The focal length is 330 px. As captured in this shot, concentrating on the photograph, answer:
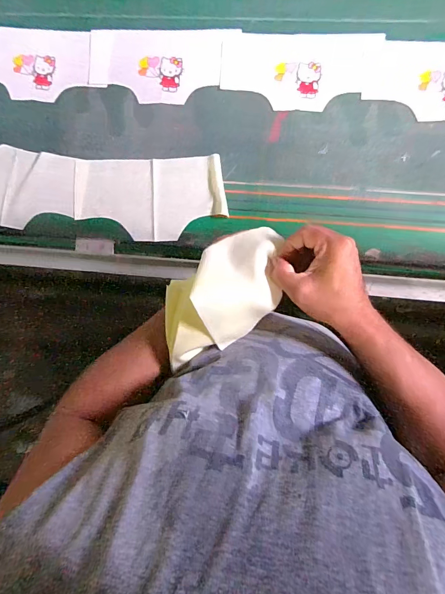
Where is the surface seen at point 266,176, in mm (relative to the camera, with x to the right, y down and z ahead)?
(81, -222, 612)

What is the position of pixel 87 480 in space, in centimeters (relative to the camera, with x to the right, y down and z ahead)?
(-11.1, 15.0, 27.2)

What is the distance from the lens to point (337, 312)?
1.185 feet

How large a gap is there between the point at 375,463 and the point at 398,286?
1.385 ft

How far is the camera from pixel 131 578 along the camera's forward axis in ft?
0.677

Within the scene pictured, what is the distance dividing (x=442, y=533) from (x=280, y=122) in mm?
610

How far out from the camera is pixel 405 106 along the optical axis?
581mm

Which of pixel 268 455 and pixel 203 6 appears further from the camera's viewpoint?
pixel 203 6

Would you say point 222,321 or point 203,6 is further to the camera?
point 203,6

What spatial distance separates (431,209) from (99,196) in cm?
60.4

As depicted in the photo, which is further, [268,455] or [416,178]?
[416,178]

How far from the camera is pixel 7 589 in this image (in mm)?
212

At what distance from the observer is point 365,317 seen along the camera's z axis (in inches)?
14.21

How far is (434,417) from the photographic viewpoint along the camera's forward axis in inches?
14.44

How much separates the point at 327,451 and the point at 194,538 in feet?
0.442

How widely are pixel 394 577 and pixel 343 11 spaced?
0.936 meters

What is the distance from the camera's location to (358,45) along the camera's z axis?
1.937 ft

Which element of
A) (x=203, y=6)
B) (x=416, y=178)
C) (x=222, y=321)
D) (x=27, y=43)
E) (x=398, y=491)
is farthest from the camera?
(x=203, y=6)

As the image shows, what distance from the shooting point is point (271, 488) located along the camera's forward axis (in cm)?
26.1

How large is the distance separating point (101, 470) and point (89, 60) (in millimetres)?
706

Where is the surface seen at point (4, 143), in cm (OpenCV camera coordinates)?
(-42.6, -30.0, 65.0)

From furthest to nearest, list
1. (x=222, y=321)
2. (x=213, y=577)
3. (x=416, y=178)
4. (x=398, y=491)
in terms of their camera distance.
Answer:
(x=416, y=178), (x=222, y=321), (x=398, y=491), (x=213, y=577)

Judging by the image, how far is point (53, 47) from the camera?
2.103 feet
